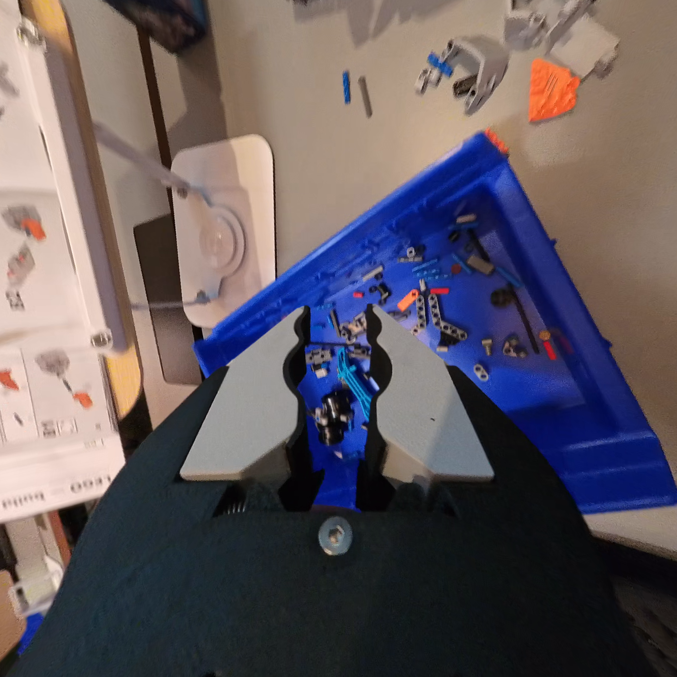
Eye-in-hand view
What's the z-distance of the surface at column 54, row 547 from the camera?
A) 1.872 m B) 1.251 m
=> B) 1.251 m
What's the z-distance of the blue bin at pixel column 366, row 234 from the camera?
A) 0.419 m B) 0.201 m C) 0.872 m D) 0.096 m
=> B) 0.201 m
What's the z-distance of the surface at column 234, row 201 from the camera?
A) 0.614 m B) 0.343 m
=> B) 0.343 m
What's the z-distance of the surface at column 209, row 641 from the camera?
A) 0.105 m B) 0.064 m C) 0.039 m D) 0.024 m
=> C) 0.039 m
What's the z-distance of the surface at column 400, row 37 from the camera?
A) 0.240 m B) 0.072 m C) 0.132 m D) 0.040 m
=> A) 0.240 m
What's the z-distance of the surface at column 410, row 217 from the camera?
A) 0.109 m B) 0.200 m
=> B) 0.200 m
